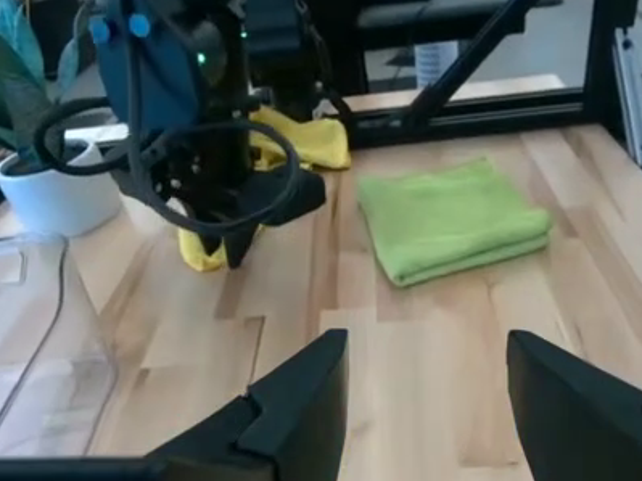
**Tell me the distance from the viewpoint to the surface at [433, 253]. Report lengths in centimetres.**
approx. 40.6 cm

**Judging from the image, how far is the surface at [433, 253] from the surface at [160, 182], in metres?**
approx. 0.207 m

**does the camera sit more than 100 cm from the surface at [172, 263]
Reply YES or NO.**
NO

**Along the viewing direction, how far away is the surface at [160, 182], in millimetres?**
approx. 370 mm

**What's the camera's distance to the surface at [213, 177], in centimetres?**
approx. 39.3 cm

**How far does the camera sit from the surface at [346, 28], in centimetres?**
approx. 89.8 cm

